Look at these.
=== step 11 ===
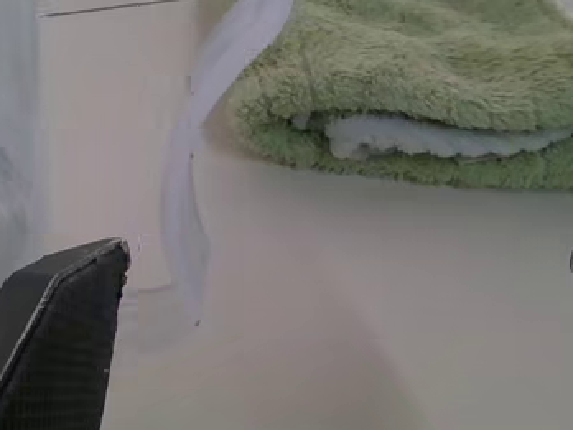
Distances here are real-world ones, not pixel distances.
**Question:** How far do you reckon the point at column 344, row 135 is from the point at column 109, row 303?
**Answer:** ~107 millimeters

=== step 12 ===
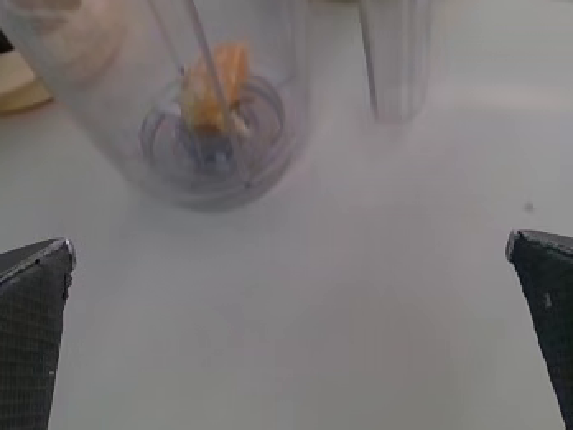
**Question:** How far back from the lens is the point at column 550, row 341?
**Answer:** ~94 millimeters

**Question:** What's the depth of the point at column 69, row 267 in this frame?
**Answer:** ~101 millimeters

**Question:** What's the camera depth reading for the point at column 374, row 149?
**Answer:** ~318 millimeters

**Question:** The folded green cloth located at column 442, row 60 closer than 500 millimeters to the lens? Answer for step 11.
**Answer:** yep

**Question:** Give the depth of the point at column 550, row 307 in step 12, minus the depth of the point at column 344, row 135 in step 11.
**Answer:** -87 millimeters

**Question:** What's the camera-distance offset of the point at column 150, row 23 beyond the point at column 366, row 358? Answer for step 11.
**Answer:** ~79 millimeters

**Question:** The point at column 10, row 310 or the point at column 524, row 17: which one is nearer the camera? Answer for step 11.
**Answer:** the point at column 10, row 310

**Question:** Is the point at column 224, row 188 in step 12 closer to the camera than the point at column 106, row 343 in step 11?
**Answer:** nope

